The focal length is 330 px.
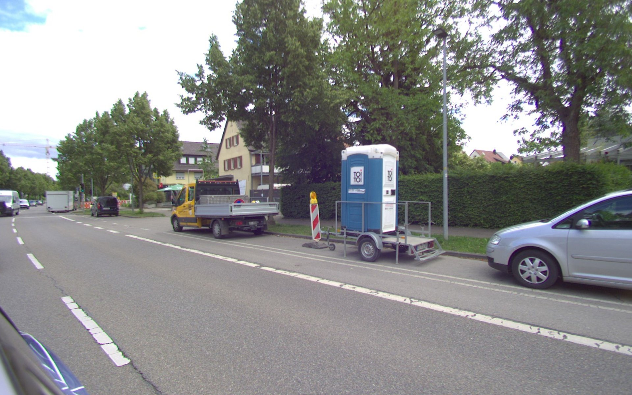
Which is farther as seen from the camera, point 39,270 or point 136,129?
point 136,129

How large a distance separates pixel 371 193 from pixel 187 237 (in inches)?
346

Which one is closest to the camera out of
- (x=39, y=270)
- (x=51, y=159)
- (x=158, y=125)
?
(x=39, y=270)

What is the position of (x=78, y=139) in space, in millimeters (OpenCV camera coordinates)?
(-28250, -6748, 39821)

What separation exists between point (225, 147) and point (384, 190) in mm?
37243

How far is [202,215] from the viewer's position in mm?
12784

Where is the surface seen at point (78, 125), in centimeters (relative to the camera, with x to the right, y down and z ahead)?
(-2792, -825, 3937)

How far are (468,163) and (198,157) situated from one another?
46940 mm

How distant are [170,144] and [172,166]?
2.39 meters

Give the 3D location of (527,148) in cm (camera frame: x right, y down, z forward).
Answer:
(1819, -393, 2765)

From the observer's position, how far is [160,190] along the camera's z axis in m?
47.1

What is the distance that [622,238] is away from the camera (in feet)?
14.9

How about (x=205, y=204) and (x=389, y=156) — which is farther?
(x=205, y=204)

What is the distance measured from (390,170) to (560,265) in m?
3.93

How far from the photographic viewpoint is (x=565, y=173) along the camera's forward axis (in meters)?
10.6

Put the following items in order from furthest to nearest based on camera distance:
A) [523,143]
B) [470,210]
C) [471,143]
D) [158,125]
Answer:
[158,125], [523,143], [471,143], [470,210]

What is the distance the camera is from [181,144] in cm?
3023

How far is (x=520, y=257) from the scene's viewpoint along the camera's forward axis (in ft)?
18.0

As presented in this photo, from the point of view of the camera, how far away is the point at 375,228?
308 inches

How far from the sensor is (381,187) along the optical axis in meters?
7.83

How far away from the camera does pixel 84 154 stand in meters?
38.8

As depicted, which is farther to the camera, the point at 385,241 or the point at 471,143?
the point at 471,143

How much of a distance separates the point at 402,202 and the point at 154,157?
26006 millimetres
